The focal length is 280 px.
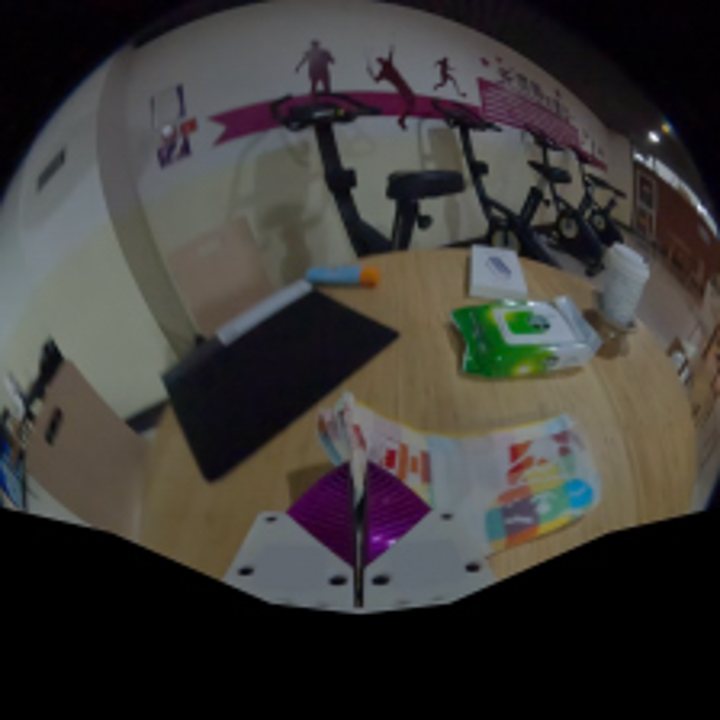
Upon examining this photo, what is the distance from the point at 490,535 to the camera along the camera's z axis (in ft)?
0.58

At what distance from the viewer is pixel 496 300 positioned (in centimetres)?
44.3

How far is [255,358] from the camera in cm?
39.5

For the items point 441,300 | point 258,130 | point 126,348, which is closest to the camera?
point 441,300

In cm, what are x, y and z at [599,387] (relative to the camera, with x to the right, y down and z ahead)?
(33.4, 4.0, 28.2)

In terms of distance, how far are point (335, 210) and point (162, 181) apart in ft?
4.06

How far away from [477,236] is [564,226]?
112.6 cm

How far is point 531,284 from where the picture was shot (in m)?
0.48

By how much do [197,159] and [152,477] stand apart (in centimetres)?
173.9

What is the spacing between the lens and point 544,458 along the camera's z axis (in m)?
0.22

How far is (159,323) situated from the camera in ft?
3.80

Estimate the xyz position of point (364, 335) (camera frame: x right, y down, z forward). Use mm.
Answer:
(6, -34, 410)

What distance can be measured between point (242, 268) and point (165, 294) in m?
0.69

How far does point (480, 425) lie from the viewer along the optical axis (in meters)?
0.28

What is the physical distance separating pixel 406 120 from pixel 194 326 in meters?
2.19

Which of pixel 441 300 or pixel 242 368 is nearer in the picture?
pixel 242 368

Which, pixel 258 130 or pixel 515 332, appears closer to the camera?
pixel 515 332

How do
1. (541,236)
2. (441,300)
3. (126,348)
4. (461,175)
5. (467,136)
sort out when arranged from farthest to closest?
1. (541,236)
2. (467,136)
3. (126,348)
4. (461,175)
5. (441,300)

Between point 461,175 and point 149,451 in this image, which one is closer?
point 149,451

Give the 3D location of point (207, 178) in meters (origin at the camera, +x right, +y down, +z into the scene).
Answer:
(-0.924, -1.089, 1.235)

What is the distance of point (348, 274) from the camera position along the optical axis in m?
0.53

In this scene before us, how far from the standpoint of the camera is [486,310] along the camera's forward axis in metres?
0.37

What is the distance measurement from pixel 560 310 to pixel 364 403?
322 mm
